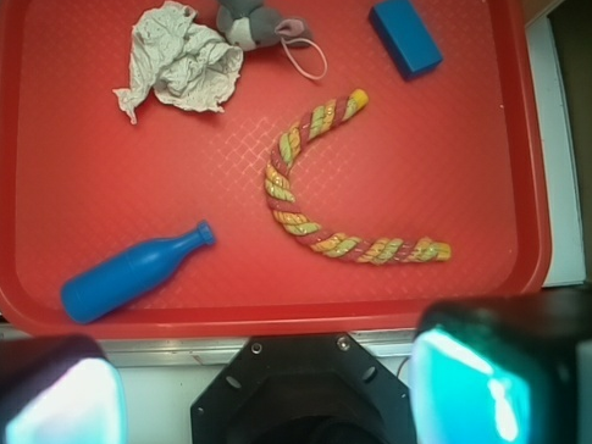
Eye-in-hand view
what is distance between the spot at pixel x=249, y=92 and the tray at x=255, y=314
I need it in mm. Answer: 167 millimetres
Now find how far the spot at pixel x=354, y=387 is from the spot at pixel x=18, y=215. I need it in mm. Answer: 274 millimetres
How far does the camera sit from the tray at x=255, y=314, in mm? Answer: 281 millimetres
Say whether the spot at pixel x=249, y=92 sits closer to the lens than the spot at pixel x=354, y=387 does. (Y/N) Answer: N
Estimate the distance that separates the spot at pixel x=308, y=217 and the spot at pixel x=211, y=167. I need it in mm. Answer: 82 millimetres
what is distance between the spot at pixel x=542, y=161 and the spot at pixel x=206, y=184
I need it in mm. Answer: 255 millimetres
Find the distance between the spot at pixel x=206, y=184 and the camera. I need it in mm. Answer: 299 millimetres
